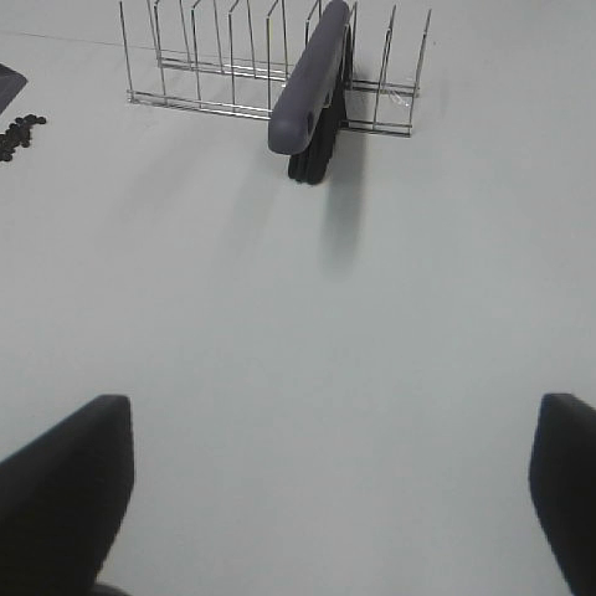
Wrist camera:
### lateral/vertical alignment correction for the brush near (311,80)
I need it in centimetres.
Left 0.8 cm; up 4.4 cm

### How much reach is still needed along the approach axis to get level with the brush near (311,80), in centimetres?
37.4 cm

